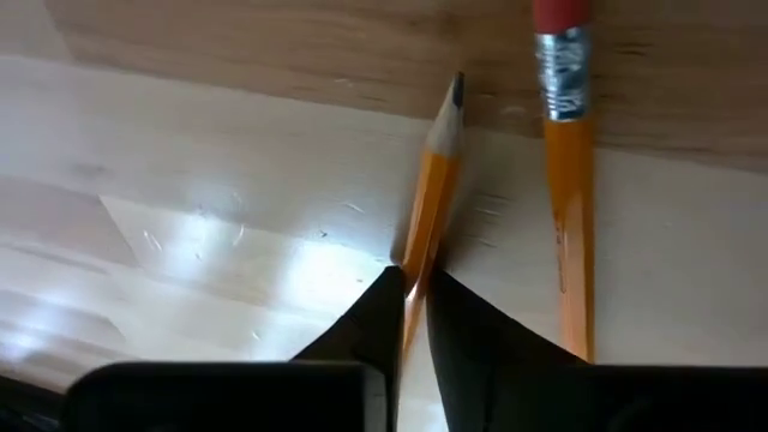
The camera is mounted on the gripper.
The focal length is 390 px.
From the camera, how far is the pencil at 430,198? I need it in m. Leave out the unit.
0.088
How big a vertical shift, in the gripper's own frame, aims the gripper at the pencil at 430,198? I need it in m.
0.030 up
